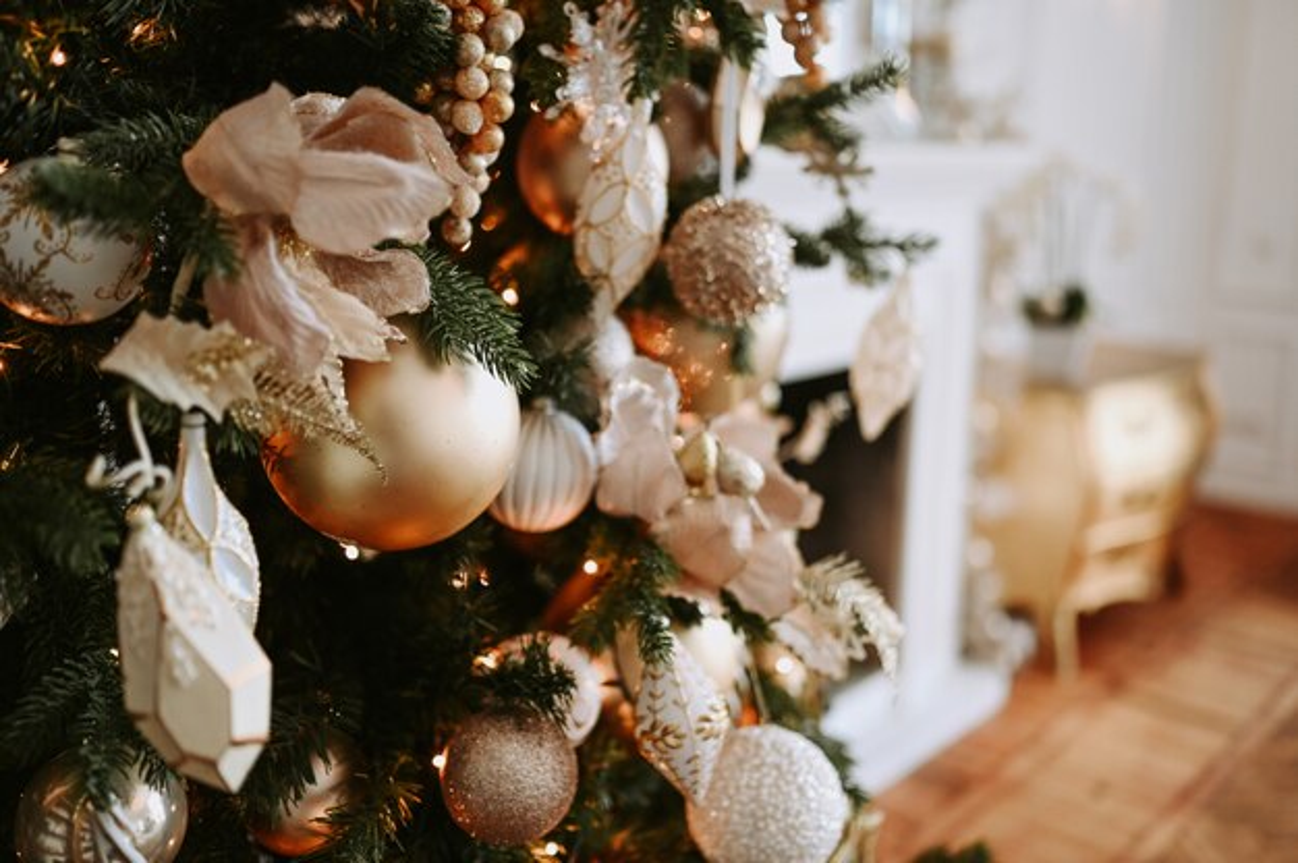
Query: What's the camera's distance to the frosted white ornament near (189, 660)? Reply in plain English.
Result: It's 0.9 meters away.
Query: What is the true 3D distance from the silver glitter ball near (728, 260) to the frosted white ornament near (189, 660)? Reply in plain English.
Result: The distance is about 0.5 meters.
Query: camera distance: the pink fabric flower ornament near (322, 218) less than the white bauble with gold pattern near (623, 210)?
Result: Yes.
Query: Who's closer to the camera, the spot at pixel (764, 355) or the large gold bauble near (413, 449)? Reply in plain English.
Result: The large gold bauble near (413, 449) sits closer.
